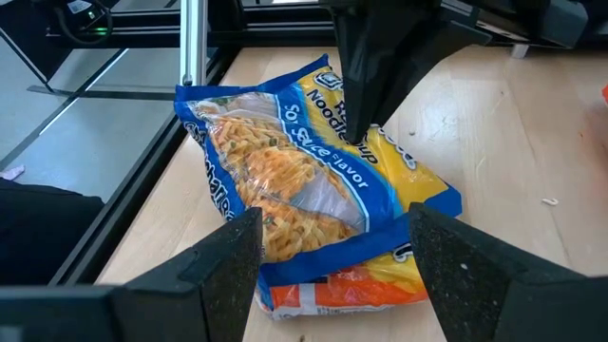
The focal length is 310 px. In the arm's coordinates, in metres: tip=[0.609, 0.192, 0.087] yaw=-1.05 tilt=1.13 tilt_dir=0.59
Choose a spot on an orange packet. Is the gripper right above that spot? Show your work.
Orange packet: pixel (323, 294)
Going straight down, the gripper lands at: (341, 281)
Error right in the picture ≈ -0.009 m
Error up in the picture ≈ -0.005 m
Picture right, in the arm's axes = (cos(yaw), sin(yaw)) = (cos(-1.05), sin(-1.05)) = (0.498, -0.867)
Picture up, in the arm's axes = (-sin(yaw), cos(yaw)) = (0.867, 0.498)
Move = error right · picture right + error up · picture up = -0.009 · (0.498, -0.867) + (-0.005) · (0.867, 0.498) = (-0.009, 0.005) m
Goal = tip + move = (0.609, 0.192) + (-0.009, 0.005) = (0.600, 0.197) m
Distance to move = √((-0.009)² + 0.005²) = 0.010 m
Lined up (within 0.02 m)? 0.010 < 0.02, so yes
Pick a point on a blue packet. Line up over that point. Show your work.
Blue packet: pixel (284, 162)
Going straight down, the gripper lands at: (341, 281)
Error right in the picture ≈ -0.021 m
Error up in the picture ≈ 0.041 m
Picture right, in the arm's axes = (cos(yaw), sin(yaw)) = (cos(-1.05), sin(-1.05)) = (0.498, -0.867)
Picture up, in the arm's axes = (-sin(yaw), cos(yaw)) = (0.867, 0.498)
Move = error right · picture right + error up · picture up = -0.021 · (0.498, -0.867) + 0.041 · (0.867, 0.498) = (0.025, 0.039) m
Goal = tip + move = (0.609, 0.192) + (0.025, 0.039) = (0.634, 0.231) m
Distance to move = √(0.025² + 0.039²) = 0.046 m
Lined up before moving (within 0.02 m)? 0.046 ≥ 0.02, so no
